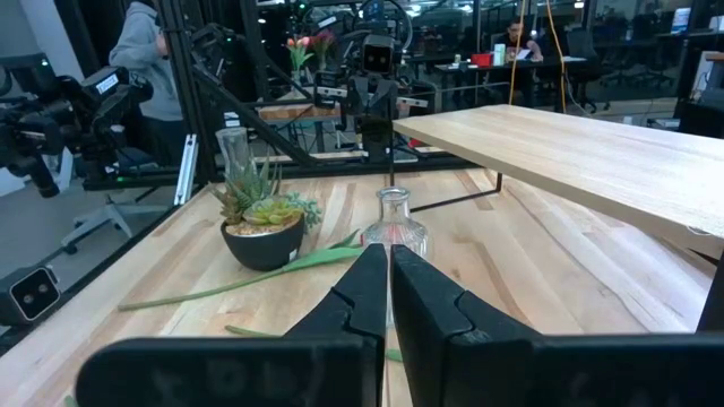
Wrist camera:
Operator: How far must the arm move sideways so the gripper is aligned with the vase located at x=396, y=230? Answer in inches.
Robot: My estimate is 0.8 inches to the right.
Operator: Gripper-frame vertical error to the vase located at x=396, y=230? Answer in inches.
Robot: The gripper should go 3.1 inches down.
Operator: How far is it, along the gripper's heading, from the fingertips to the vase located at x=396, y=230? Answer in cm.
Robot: About 18.8 centimeters, forward only.
